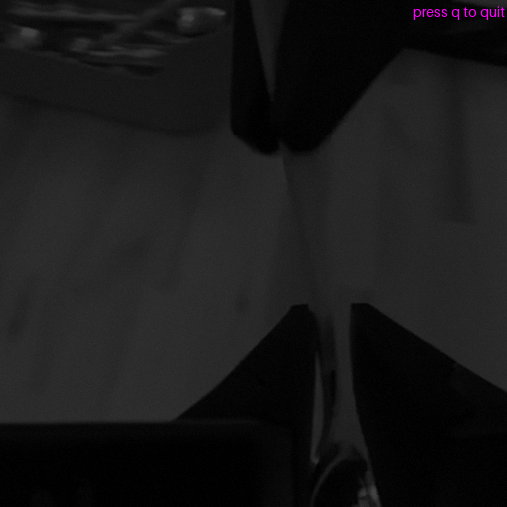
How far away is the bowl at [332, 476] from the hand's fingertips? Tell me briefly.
Around 24.6 cm to the bowl at [332, 476].
